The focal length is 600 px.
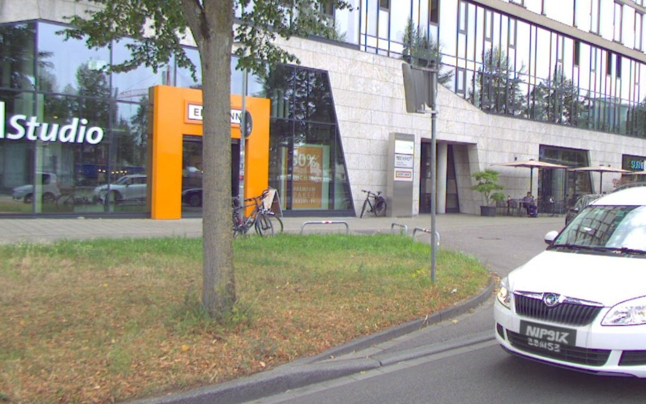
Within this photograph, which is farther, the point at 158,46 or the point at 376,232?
the point at 376,232

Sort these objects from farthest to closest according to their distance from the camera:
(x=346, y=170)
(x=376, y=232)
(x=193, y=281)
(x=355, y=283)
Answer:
(x=346, y=170) → (x=376, y=232) → (x=355, y=283) → (x=193, y=281)

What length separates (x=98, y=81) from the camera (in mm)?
40725

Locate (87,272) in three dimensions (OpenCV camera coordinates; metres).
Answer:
(-3.30, 0.96, 8.63)

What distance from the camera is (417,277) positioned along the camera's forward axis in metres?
8.77

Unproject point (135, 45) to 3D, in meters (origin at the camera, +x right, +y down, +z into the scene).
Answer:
(-2.61, -2.10, 8.46)

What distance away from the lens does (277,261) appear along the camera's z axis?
9813mm

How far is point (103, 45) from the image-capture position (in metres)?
9.22

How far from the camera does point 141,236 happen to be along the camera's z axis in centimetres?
1249

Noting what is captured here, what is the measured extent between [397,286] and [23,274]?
16.5ft

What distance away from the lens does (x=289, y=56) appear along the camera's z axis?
8.73m

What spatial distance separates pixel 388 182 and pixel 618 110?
21536 mm

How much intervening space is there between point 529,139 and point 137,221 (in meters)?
21.8

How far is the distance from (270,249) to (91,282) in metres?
4.15

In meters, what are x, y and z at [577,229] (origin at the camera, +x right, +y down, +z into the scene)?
(2.69, 0.27, 6.13)

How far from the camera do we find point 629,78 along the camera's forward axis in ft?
127

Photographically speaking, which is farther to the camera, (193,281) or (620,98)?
(620,98)

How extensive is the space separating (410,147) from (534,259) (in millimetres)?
19670

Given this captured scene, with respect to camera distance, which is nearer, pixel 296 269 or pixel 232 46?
pixel 232 46

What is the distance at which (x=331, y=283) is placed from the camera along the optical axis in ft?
26.4

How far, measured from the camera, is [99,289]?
7390 mm

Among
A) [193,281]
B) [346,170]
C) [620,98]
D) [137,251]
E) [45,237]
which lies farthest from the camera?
[620,98]

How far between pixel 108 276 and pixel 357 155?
644 inches
